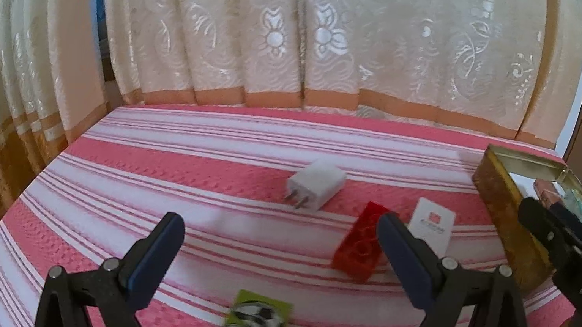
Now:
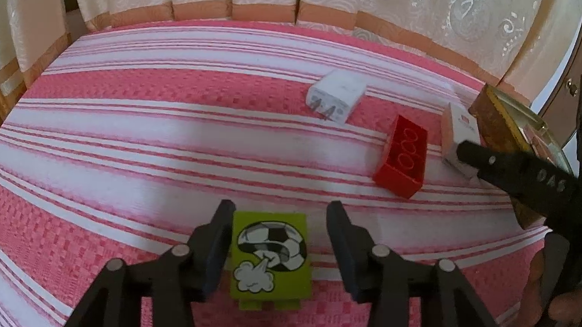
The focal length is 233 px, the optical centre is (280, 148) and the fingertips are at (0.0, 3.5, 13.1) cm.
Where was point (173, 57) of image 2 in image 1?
[186, 143]
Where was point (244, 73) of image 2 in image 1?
[241, 163]
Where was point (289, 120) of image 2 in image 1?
[268, 207]
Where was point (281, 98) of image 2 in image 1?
[267, 187]
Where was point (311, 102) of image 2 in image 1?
[289, 192]
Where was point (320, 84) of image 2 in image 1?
[297, 175]
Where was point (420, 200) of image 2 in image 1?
[380, 281]
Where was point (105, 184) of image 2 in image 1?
[118, 238]
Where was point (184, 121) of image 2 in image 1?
[186, 202]
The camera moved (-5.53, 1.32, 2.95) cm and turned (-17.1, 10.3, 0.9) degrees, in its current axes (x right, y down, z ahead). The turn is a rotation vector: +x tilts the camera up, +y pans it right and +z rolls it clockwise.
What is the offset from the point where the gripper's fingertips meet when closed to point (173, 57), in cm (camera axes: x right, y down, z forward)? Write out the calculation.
Same point in image 1: (186, 143)
Lens distortion: too large to triangulate
Depth ≈ 22.2 cm
Right of the camera ≈ -11.7 cm
Down from the camera ≈ -9.9 cm
Offset = (right, down, depth) − fingertips = (-11.7, -9.9, 22.2) − (0.0, 3.5, 13.1) = (-11.7, -13.4, 9.1) cm
If I closed now, would that point be between the fingertips? no
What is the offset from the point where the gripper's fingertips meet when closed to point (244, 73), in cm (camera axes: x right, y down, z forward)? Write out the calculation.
Same point in image 1: (241, 163)
Lens distortion: small
Corrected for the turn = (241, 163) rotated by (17.1, -10.3, -0.9) degrees = (194, 92)
Disparity in x = 194 − 244 = -50 px
Pixels from centre = 194 − 280 = -86 px
Depth = (focal length × move right − pixels from centre × move ahead) / disparity = (233 × (-5.53) − (-86) × 2.95) / (-50) = (-1288.49 − (-253.7)) / (-50) = -1034.79 / (-50) = 20.7 cm
Right of the camera ≈ -3.4 cm
Down from the camera ≈ -7.0 cm
Offset = (right, down, depth) − fingertips = (-3.4, -7.0, 20.7) − (0.0, 3.5, 13.1) = (-3.4, -10.5, 7.6) cm
If I closed now, would that point be between the fingertips? no
